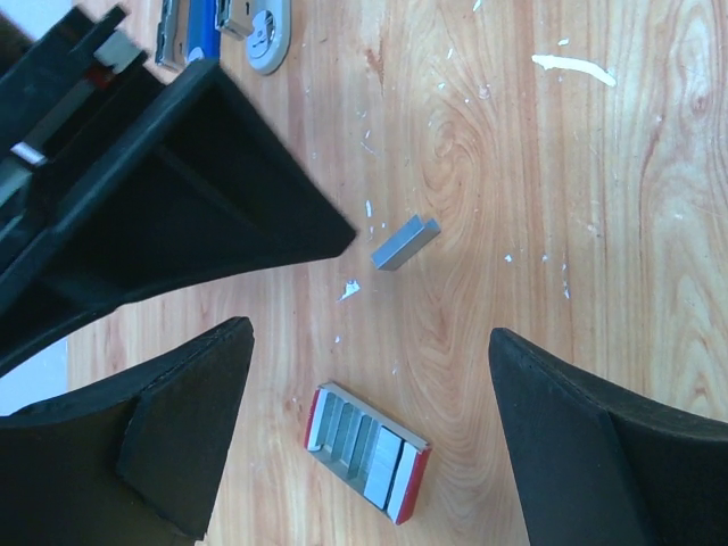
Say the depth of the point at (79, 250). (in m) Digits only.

0.109

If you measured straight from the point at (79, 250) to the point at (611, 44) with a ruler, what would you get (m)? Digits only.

0.178

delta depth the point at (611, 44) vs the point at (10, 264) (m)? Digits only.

0.058

